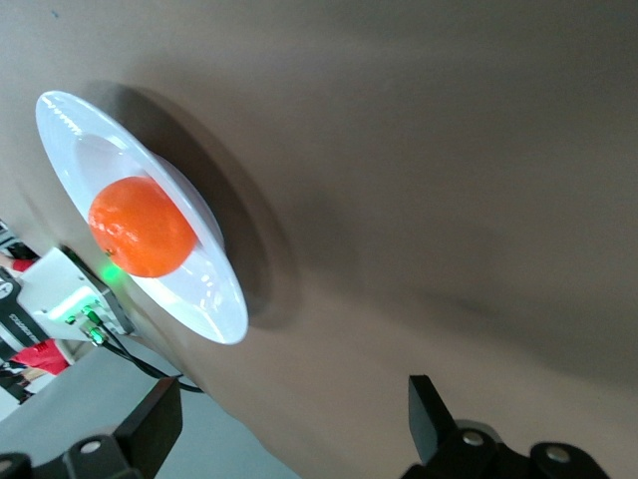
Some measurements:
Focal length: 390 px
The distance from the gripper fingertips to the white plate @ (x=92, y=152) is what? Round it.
23 cm
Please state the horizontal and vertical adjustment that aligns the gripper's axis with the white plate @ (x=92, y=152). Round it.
16 cm left, 11 cm up
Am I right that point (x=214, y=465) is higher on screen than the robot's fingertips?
No
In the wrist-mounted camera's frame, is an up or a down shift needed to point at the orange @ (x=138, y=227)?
Up
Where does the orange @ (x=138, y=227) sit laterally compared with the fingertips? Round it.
11 cm left
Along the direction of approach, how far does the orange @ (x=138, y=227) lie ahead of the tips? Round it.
9 cm
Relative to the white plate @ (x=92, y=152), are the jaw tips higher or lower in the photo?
Lower
